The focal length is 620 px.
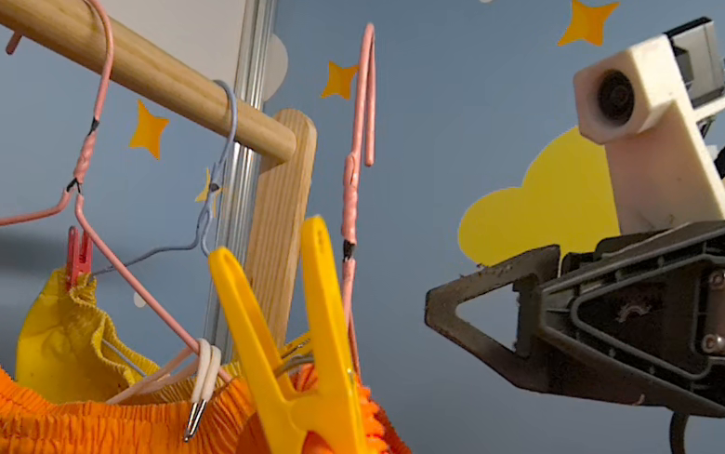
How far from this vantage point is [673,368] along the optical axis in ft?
0.817

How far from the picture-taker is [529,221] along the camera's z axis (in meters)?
0.762

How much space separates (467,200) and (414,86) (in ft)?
0.486

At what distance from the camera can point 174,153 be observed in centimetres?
77.8

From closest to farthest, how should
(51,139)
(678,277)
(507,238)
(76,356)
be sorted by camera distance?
(678,277) → (76,356) → (51,139) → (507,238)

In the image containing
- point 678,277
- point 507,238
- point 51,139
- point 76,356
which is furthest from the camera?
point 507,238

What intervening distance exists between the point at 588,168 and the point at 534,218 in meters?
0.071

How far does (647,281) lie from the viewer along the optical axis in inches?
10.37

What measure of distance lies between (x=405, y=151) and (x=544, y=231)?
189 millimetres

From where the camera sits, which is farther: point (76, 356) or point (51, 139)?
point (51, 139)

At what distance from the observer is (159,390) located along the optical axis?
0.338 m

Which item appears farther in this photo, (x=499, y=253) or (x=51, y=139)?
(x=499, y=253)

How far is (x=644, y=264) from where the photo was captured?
261mm

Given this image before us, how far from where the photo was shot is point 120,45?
13.45 inches

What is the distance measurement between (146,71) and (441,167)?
19.18 inches

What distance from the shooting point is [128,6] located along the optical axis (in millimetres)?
689

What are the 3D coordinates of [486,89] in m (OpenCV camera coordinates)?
(0.136, -0.137, 0.796)

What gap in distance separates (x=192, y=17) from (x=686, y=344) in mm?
680

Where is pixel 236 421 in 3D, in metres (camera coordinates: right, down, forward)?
(-0.063, 0.092, 0.295)

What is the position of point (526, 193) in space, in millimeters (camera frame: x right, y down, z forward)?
(180, -26, 767)

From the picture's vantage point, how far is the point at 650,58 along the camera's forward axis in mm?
284

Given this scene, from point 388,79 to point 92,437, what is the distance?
62.5cm

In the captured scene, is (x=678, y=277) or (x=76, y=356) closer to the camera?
(x=678, y=277)
